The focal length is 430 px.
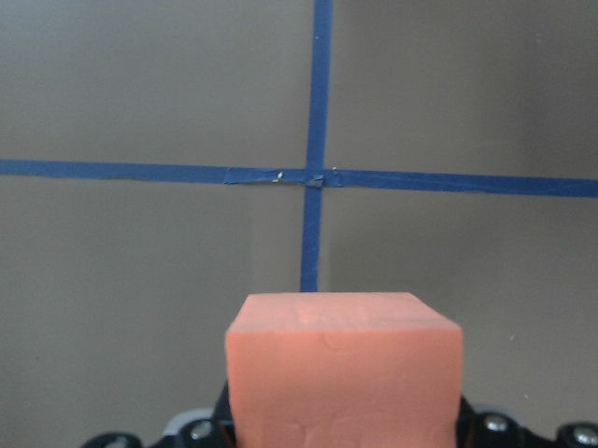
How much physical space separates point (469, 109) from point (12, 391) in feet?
1.002

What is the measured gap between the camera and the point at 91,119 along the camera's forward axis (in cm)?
25.0

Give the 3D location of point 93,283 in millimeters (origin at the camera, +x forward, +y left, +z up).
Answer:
(249, 118, -33)

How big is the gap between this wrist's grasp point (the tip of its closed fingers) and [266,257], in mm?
97

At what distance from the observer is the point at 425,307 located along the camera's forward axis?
0.150 m

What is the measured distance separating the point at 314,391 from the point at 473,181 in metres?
0.169

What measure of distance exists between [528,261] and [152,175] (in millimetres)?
213

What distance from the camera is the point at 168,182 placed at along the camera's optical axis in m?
0.247

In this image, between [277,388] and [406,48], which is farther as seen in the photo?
[406,48]

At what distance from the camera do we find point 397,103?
23.9cm

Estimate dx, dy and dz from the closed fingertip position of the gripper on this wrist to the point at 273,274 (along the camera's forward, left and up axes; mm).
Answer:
(82, 27, 30)

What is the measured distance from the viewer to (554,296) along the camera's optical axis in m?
0.233

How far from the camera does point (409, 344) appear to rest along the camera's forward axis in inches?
4.36

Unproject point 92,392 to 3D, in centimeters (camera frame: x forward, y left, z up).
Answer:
(24.7, 11.9, -9.6)

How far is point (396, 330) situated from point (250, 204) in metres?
0.147

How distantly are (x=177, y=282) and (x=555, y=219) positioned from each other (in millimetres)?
210

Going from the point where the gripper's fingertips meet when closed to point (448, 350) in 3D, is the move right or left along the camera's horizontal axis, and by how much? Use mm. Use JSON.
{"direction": "right", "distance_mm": 26}

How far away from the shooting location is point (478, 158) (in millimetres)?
237

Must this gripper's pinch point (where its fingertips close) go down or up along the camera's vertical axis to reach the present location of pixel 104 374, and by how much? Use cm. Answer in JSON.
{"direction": "down", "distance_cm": 2.8}

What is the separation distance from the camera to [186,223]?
0.806ft

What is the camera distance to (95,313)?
248 mm

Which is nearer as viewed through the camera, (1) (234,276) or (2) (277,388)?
(2) (277,388)

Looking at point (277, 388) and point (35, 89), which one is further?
point (35, 89)

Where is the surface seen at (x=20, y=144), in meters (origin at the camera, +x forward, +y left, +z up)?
(0.252, 0.163, 0.048)

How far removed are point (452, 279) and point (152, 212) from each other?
0.171m
